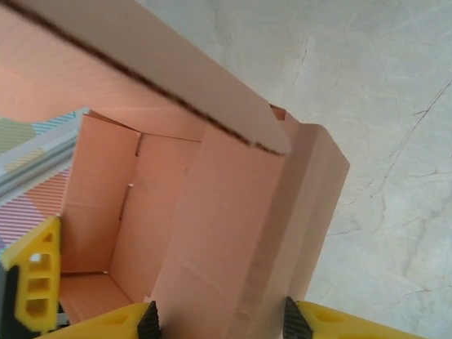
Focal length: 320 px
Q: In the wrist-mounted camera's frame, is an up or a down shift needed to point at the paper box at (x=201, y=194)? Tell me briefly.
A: I'd say up.
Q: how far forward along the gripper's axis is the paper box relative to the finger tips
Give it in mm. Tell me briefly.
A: 17 millimeters from the fingertips.
